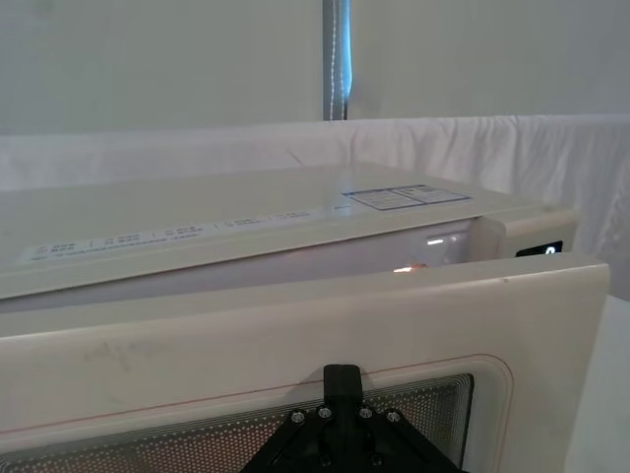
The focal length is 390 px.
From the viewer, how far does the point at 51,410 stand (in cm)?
15.3

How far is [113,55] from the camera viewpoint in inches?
25.48

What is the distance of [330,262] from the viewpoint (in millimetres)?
230

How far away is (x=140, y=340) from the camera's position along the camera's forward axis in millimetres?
155

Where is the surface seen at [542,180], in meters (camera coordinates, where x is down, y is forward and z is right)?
(-0.117, 0.806, 0.468)

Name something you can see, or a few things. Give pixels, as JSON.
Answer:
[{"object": "door window", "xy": [433, 407]}]

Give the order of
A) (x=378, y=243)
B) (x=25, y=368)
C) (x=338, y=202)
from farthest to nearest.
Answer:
(x=338, y=202) > (x=378, y=243) > (x=25, y=368)

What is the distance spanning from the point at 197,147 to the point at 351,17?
1.575 feet

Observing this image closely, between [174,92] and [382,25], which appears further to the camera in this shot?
[382,25]

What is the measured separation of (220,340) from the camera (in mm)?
161

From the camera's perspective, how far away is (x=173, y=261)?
20.2 cm

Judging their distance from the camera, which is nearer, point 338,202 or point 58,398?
point 58,398

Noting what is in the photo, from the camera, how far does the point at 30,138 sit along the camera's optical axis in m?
0.445

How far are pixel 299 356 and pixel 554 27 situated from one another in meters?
1.165

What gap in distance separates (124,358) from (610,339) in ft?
2.144

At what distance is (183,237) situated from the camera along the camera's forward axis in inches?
9.43

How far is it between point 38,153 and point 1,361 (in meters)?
0.385

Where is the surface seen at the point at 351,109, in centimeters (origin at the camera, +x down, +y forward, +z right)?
(-27.6, 84.6, 7.4)
